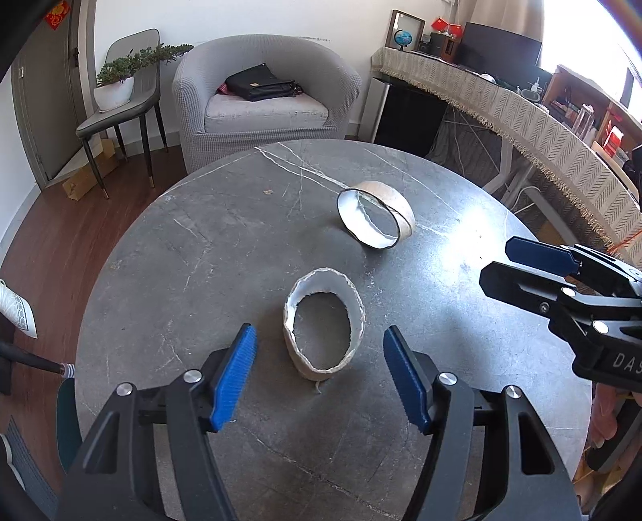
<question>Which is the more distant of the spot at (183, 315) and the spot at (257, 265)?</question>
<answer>spot at (257, 265)</answer>
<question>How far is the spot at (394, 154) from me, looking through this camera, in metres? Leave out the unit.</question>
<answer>0.291</answer>
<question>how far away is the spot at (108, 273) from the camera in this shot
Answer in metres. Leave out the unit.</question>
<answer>0.130</answer>
